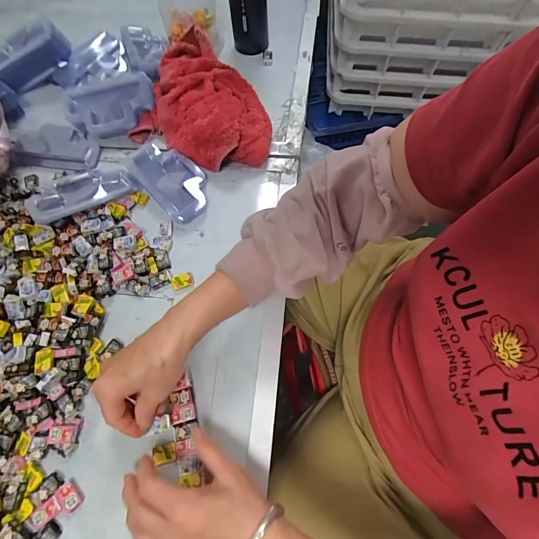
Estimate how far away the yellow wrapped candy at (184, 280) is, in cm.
42.9
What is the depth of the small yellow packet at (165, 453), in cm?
34.6
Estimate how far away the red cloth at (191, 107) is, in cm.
51.5
